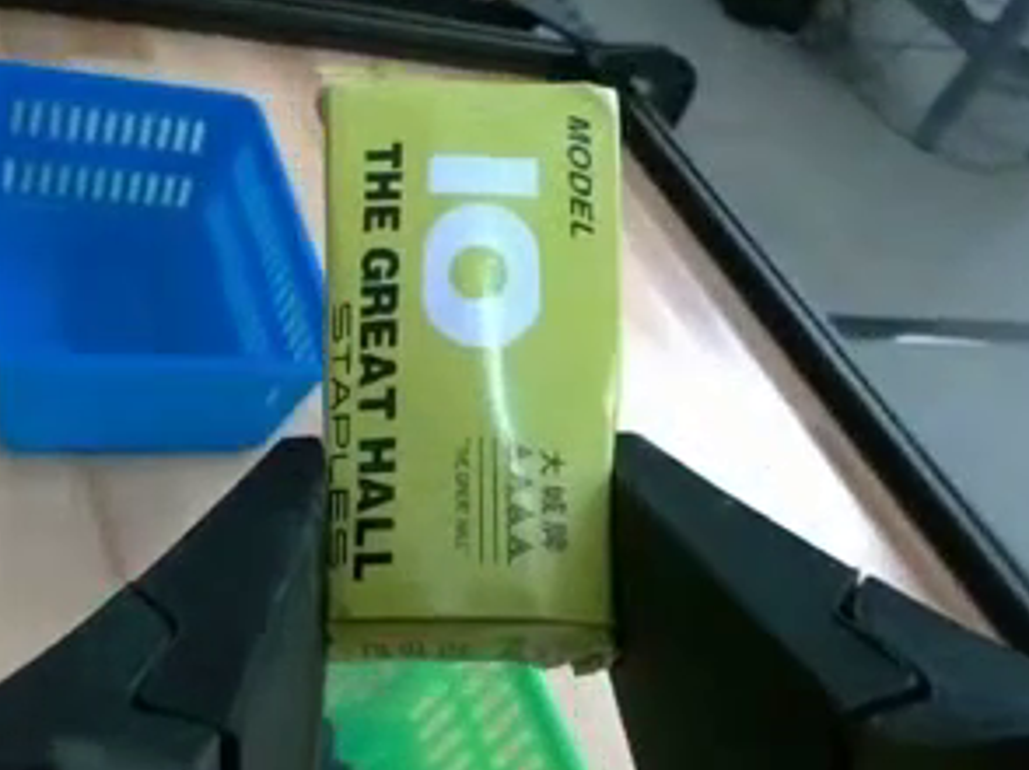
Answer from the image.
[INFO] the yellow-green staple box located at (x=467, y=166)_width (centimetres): 2.5
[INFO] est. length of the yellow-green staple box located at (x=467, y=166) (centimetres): 5.1
